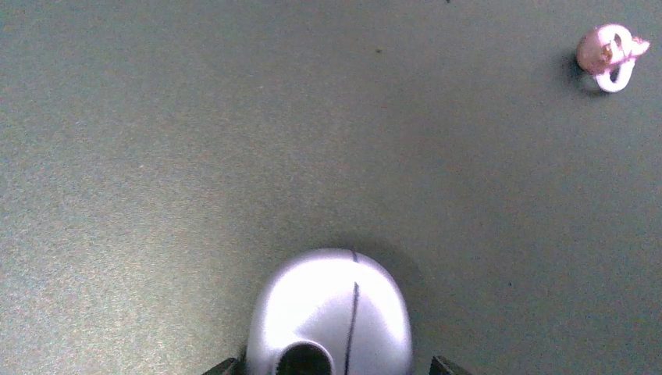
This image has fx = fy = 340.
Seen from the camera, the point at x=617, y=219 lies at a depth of 14 centimetres.
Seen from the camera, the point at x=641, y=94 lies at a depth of 15 centimetres.
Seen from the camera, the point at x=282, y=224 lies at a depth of 12 centimetres.
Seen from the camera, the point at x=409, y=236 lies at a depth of 12 centimetres.
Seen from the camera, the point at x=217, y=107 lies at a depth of 12 centimetres.
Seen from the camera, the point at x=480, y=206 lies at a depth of 13 centimetres.
